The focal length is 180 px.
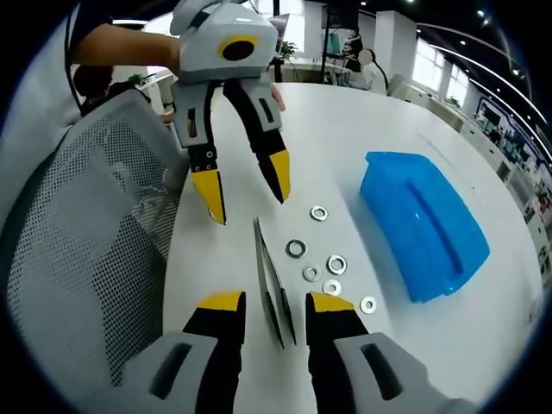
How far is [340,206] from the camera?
19.9 cm

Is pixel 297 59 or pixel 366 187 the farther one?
pixel 297 59

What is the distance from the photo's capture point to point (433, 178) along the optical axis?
18.4cm

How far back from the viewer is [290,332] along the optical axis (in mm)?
118

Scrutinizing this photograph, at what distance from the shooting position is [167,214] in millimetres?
217

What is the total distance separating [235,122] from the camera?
0.34 metres

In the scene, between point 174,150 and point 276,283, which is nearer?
point 276,283

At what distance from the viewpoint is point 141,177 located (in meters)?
0.19

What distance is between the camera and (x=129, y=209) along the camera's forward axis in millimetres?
162

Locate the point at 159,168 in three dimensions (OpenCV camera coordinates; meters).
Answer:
(-0.171, -0.061, 0.218)

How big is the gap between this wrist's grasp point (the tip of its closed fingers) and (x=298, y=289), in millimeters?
21

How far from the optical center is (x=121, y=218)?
0.481ft

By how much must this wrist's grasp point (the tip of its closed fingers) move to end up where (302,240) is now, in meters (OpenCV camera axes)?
(0.019, -0.034, 0.046)

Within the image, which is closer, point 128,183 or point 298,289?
point 298,289

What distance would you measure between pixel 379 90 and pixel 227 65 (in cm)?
232.8

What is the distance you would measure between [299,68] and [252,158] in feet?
7.29

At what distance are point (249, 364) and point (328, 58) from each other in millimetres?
2523

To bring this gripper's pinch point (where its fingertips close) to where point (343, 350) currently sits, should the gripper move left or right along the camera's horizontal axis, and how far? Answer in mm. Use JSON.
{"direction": "right", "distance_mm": 21}

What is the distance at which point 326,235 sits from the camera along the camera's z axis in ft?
0.57

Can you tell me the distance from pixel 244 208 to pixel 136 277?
148 mm

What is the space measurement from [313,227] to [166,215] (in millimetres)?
190

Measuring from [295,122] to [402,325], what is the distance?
380 millimetres

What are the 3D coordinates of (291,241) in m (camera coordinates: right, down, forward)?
(0.013, 0.029, 0.170)

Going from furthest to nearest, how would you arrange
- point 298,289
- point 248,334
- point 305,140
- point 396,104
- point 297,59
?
point 297,59 > point 396,104 > point 305,140 > point 298,289 > point 248,334

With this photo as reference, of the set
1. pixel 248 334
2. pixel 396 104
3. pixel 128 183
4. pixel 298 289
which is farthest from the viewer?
pixel 396 104

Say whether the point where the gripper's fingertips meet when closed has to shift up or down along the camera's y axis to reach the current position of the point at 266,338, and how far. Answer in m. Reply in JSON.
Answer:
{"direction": "down", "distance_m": 0.036}

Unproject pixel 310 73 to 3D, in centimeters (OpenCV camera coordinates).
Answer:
(41.1, -171.5, 178.0)
